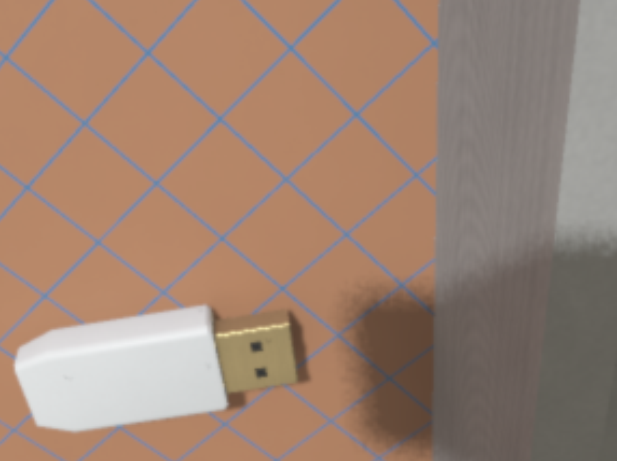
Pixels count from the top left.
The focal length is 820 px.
Does the spot at pixel [441, 315] or the spot at pixel [484, 337] sit farther from the camera? Answer: The spot at pixel [441, 315] is further away.
Report the depth value at the USB stick located at [152, 367]. Answer: It's 12.5 centimetres away.
The spot at pixel [484, 337] to the USB stick located at [152, 367], how far? Answer: Looks like 5.0 centimetres.
If I drew a straight line from the spot at pixel [441, 315] to the spot at pixel [275, 220], how long would it be? Answer: Close to 3.0 centimetres.
Please give distance of the spot at pixel [320, 37] from the spot at pixel [247, 162]. Answer: approx 2.0 centimetres
How far does the camera sit from the spot at pixel [275, 220]? Answer: Close to 12.5 centimetres.
